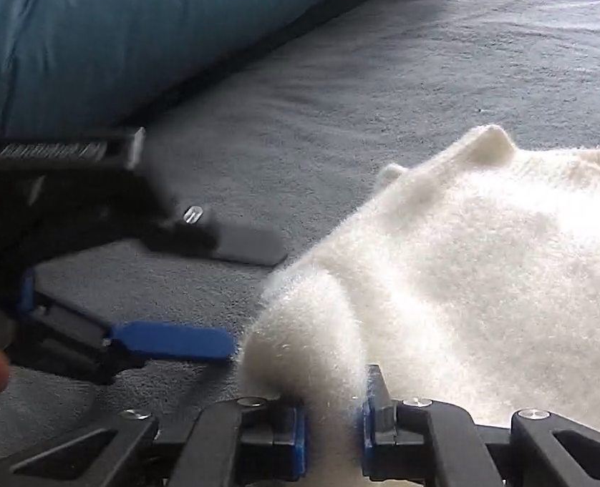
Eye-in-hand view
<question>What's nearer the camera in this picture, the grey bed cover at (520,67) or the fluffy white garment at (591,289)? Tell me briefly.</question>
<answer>That's the fluffy white garment.</answer>
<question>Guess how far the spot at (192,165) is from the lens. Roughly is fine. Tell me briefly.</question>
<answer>Approximately 16 inches.</answer>
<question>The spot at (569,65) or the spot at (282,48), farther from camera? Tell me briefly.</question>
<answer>The spot at (282,48) sits farther back.</answer>
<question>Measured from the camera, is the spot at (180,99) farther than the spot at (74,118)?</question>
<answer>yes</answer>
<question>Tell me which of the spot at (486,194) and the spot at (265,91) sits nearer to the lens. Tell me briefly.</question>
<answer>I'd say the spot at (486,194).</answer>
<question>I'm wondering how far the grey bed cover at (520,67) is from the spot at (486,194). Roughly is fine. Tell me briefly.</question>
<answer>Looks like 9 inches.</answer>
